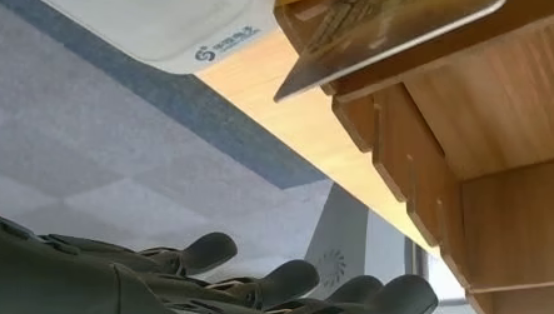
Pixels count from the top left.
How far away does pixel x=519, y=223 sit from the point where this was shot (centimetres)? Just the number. 22
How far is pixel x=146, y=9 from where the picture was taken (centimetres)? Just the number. 23
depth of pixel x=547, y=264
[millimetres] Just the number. 208
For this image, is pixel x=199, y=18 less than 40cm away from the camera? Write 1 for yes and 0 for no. 1
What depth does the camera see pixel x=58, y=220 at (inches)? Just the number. 114
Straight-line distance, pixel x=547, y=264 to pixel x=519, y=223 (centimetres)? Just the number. 2
